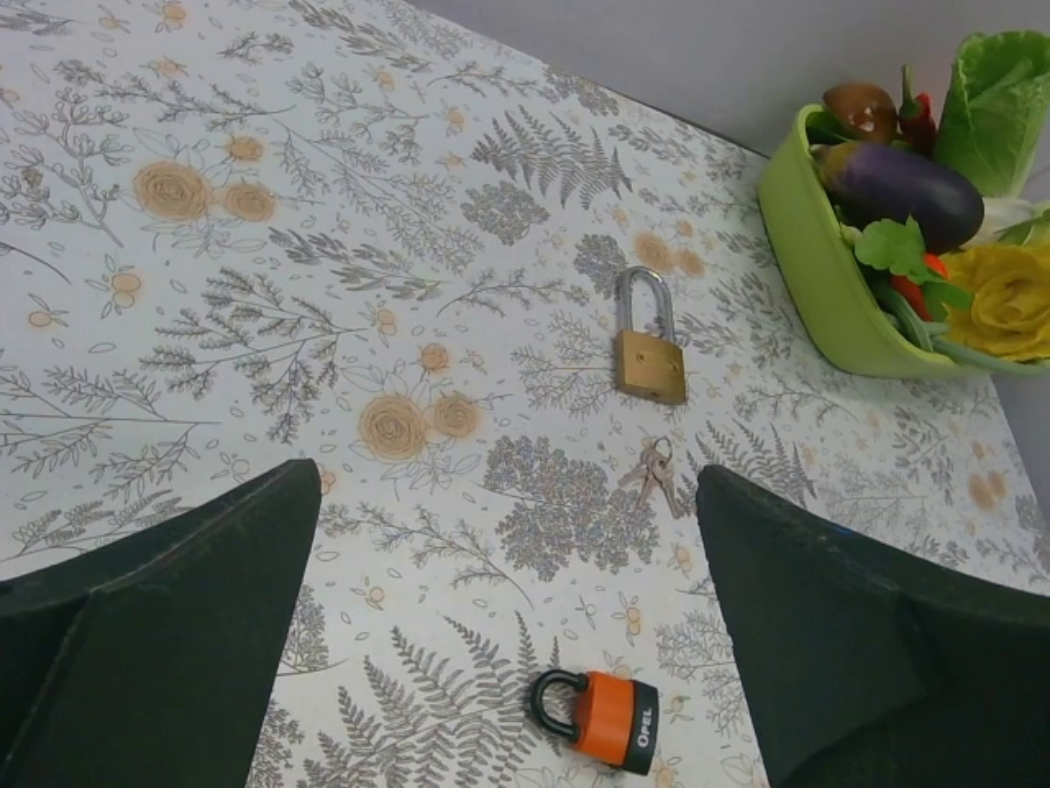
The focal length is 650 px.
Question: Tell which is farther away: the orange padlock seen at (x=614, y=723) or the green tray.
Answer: The green tray, I'd say.

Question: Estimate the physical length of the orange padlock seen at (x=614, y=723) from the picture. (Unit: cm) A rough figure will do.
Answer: About 7 centimetres.

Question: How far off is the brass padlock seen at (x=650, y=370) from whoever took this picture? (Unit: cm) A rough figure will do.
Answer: Around 47 centimetres.

